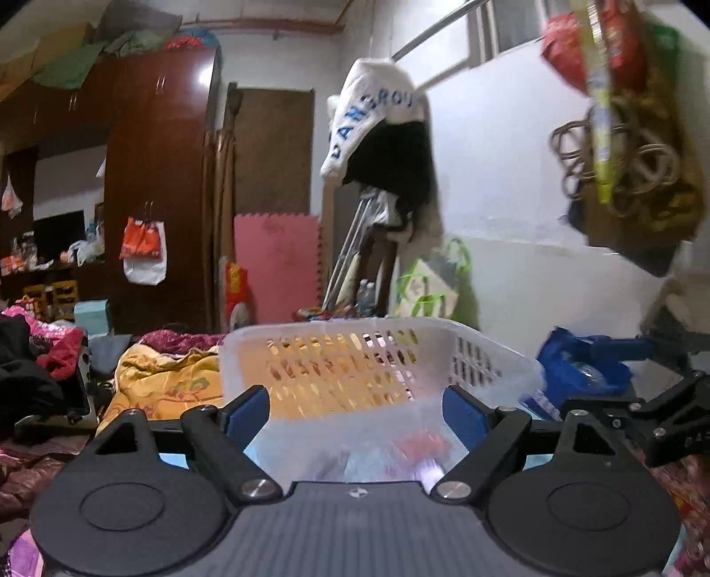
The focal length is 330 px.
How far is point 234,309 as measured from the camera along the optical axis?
2452mm

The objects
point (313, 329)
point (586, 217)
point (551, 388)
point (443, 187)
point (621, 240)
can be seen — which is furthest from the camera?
point (443, 187)

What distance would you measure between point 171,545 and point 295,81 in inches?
126.90

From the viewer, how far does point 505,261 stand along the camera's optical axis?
970mm

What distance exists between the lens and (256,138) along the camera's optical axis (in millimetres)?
2451

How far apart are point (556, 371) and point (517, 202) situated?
533mm

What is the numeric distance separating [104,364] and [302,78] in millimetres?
2767

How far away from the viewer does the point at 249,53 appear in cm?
218.2

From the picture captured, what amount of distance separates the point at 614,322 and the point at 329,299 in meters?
1.611

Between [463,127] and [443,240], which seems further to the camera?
[443,240]

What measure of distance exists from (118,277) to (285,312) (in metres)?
1.452

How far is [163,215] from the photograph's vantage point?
6.373 feet

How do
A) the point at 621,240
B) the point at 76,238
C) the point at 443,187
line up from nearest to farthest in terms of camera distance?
the point at 621,240 < the point at 443,187 < the point at 76,238

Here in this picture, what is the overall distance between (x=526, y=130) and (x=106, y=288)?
2.614 meters

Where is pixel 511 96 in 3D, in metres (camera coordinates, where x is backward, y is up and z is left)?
(-0.810, 0.707, -0.508)

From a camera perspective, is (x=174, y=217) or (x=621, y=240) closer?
(x=621, y=240)

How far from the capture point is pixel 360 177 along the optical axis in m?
1.211

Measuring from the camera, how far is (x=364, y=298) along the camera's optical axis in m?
1.729

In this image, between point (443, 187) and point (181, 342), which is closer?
point (181, 342)

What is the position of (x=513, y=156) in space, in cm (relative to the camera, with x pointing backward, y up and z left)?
(-87.0, 50.0, -49.9)

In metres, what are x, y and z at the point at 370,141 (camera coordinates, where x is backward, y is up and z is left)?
(-1.169, 0.679, -0.061)

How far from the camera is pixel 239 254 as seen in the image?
258.7 cm

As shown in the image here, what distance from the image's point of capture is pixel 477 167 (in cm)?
104.3
